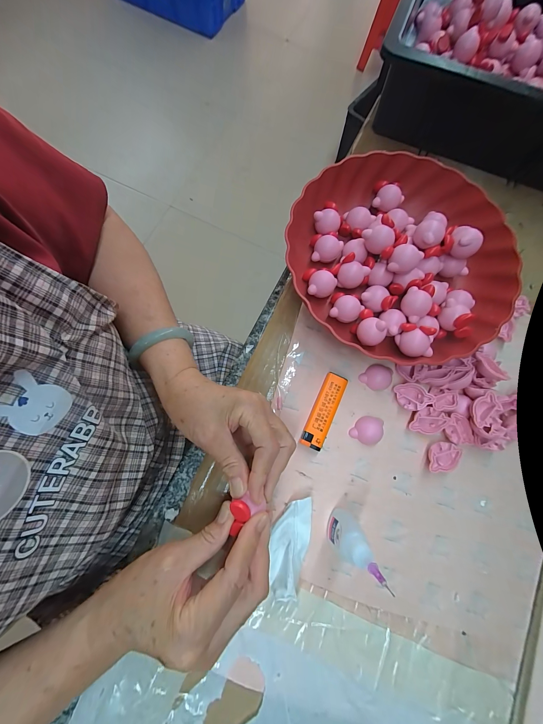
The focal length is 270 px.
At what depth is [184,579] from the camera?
185mm

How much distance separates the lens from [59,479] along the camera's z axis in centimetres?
18.1

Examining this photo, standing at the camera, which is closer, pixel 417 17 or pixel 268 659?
pixel 268 659

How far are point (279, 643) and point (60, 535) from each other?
0.206 metres

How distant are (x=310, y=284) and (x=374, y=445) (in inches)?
7.36

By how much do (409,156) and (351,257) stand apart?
5.80 inches

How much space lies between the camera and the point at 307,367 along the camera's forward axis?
0.296 metres

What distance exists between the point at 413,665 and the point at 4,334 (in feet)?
1.329

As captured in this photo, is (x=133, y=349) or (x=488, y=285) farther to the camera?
(x=488, y=285)

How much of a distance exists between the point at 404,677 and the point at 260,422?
0.262 meters

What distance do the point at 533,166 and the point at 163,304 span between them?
20.38 inches

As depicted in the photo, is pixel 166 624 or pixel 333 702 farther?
pixel 333 702

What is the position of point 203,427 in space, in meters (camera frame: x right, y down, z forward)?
(-0.056, 0.054, 0.218)

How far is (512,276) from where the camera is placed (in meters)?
0.285

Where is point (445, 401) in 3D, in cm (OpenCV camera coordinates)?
(18.9, 4.3, 29.0)

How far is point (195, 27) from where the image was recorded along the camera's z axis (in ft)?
5.217

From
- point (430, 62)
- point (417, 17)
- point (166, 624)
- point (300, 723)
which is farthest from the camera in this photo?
point (417, 17)

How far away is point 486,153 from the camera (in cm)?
35.7

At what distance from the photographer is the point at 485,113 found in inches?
12.41

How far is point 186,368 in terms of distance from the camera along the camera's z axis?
25.3cm

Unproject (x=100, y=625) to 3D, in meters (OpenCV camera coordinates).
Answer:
(-0.112, 0.172, 0.174)

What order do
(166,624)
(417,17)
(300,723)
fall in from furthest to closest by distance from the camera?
(417,17)
(300,723)
(166,624)

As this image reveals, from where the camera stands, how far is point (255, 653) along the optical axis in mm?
231
